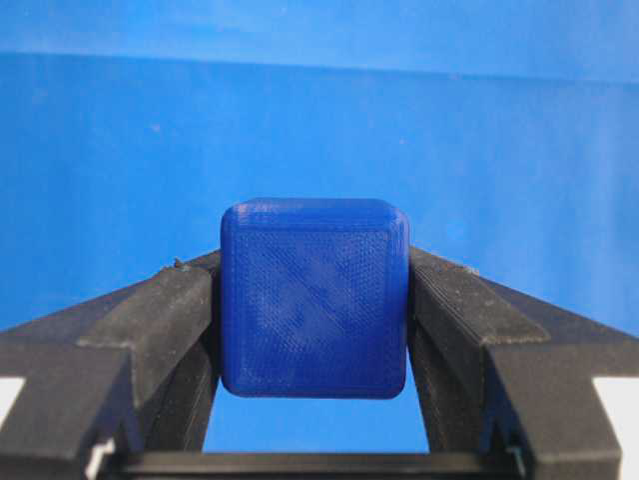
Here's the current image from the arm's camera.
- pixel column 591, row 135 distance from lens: 35.7 cm
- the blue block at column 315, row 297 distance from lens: 13.0 cm
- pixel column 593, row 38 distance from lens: 35.3 cm
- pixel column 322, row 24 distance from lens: 35.4 cm
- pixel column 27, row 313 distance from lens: 36.4 cm
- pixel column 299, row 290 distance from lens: 13.0 cm
